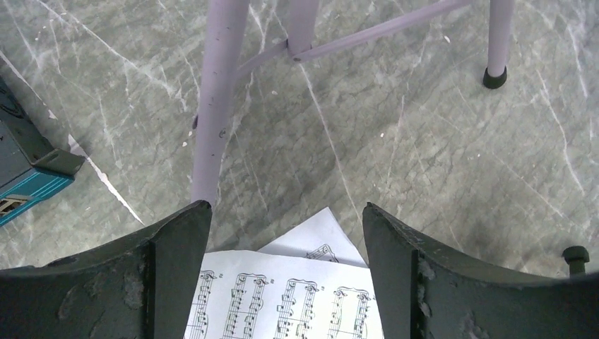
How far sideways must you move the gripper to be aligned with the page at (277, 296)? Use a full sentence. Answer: To line the gripper up with the page at (277, 296), it needs to move 11 mm to the left.
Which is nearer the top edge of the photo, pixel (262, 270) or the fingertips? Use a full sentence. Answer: The fingertips are nearer the top of the photo than pixel (262, 270).
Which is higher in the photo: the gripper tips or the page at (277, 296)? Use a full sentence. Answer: In the photo, the gripper tips appear higher than the page at (277, 296).
